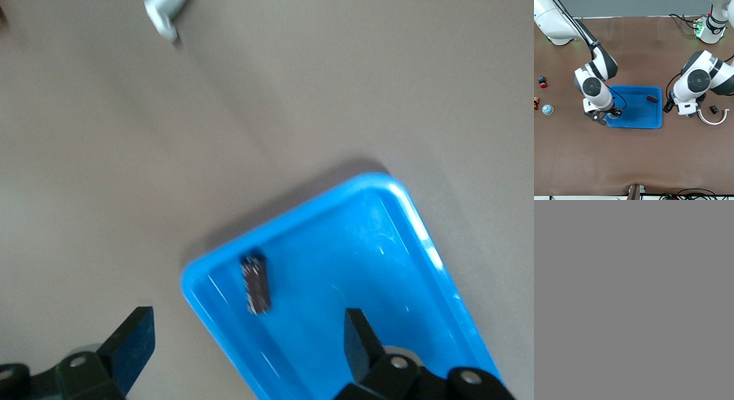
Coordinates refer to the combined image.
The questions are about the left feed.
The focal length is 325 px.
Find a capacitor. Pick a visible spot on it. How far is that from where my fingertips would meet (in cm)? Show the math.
Where the fingertips would meet: pixel (249, 325), depth ≈ 16.4 cm
Capacitor: pixel (256, 284), depth ≈ 35.0 cm
Forward = object depth - fingertip depth = 35.0 - 16.4 = 18.6 cm
Right of the fingertips ≈ -0.3 cm
Down from the fingertips ≈ 2.6 cm
Distance = √(forward² + right² + down²) = √(18.6² + (-0.3)² + 2.6²) = 18.8 cm
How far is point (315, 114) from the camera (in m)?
0.318
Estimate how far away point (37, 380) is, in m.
0.103
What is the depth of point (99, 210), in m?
0.381
